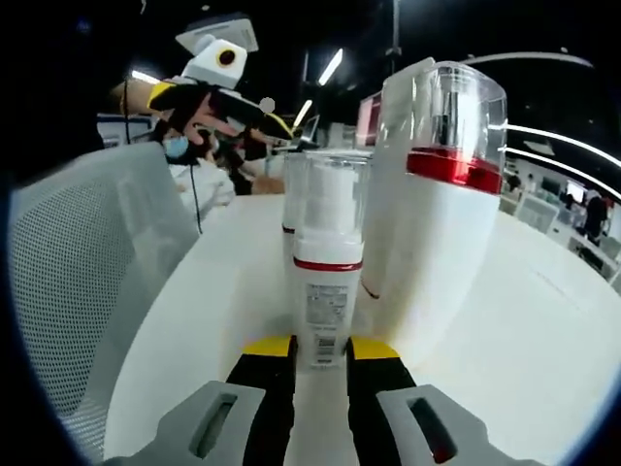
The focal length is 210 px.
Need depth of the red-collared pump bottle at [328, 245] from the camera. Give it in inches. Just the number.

3.0

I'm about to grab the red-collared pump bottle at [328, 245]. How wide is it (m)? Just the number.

0.026

